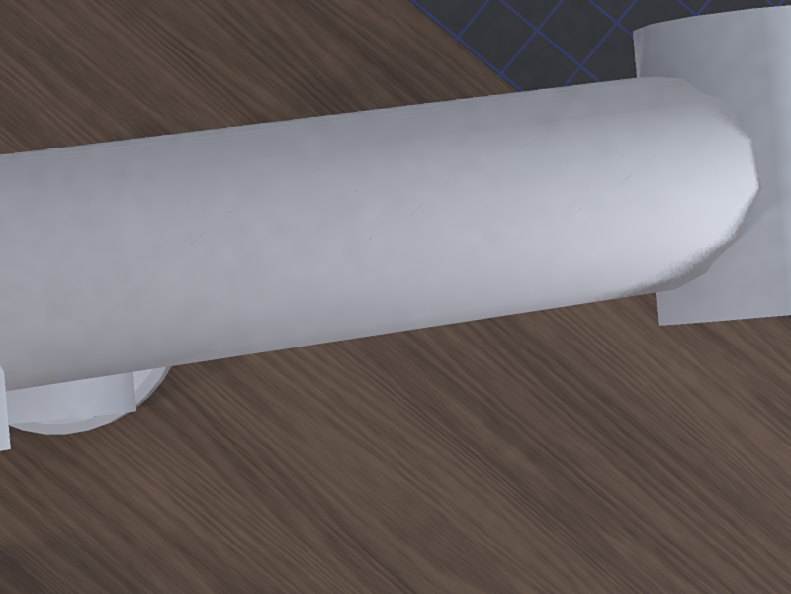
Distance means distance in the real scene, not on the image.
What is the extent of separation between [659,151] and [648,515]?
46.1 cm

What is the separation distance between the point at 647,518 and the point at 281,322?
500 mm

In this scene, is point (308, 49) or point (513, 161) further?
point (308, 49)

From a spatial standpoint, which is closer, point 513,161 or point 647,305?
point 513,161

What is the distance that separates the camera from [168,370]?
126.0cm

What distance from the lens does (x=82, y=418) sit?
1232 millimetres

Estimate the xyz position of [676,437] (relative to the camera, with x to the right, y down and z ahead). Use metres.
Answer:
(0.110, 0.055, 1.267)

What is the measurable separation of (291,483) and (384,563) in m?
0.05

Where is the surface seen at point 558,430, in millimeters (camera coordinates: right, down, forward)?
(64, 52, 1267)

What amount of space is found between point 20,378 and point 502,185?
0.427 ft

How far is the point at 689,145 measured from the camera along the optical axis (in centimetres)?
82.7

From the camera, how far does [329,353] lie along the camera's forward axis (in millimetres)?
1267

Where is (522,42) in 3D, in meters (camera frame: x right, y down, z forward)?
(0.074, -0.149, 1.890)

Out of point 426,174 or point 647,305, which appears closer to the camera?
point 426,174

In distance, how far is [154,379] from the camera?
1.24 metres

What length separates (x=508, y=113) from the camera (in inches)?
32.25

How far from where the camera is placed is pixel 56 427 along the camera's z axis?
1.23m

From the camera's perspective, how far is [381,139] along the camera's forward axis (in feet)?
2.63

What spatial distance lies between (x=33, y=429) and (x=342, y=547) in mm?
131

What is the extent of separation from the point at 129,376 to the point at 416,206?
1.117ft

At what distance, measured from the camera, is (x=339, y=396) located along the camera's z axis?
4.157 ft
